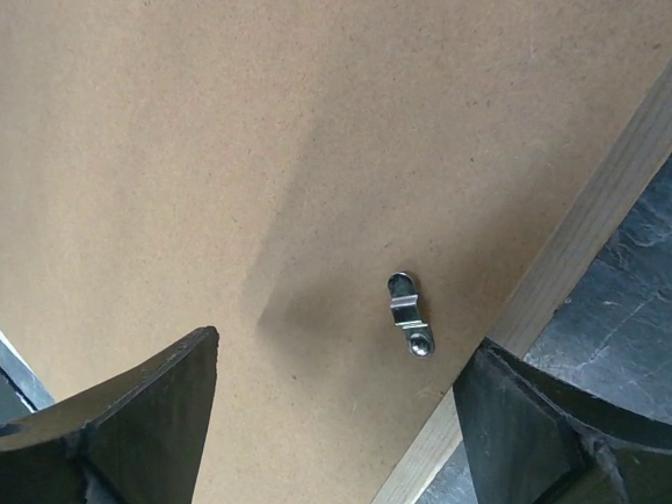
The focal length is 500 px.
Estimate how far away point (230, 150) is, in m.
0.168
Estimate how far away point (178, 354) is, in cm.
11.6
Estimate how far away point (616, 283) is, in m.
0.144
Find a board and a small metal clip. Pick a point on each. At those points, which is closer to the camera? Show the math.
Board: at (186, 163), depth ≈ 18.1 cm
Small metal clip: at (404, 304), depth ≈ 14.2 cm
Compare the depths: 14.2 < 18.1
Closer to the camera: small metal clip
